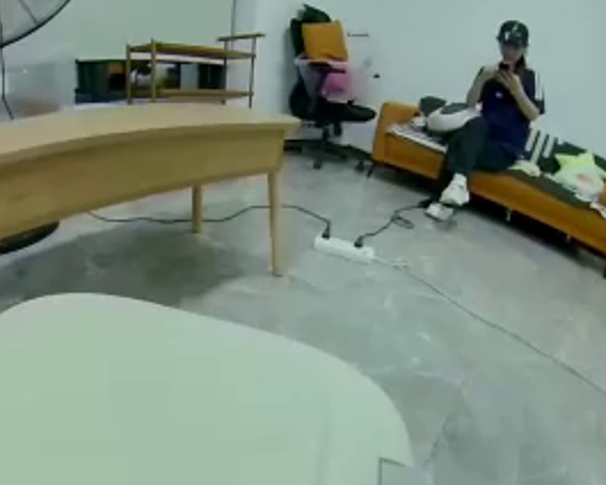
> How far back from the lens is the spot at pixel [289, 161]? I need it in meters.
2.59m
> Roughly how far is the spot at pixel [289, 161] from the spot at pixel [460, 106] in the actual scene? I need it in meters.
1.19m
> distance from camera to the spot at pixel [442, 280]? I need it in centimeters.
123cm
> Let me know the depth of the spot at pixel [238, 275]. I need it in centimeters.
103cm
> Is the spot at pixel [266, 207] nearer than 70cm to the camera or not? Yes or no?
no
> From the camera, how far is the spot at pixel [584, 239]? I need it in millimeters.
1749mm
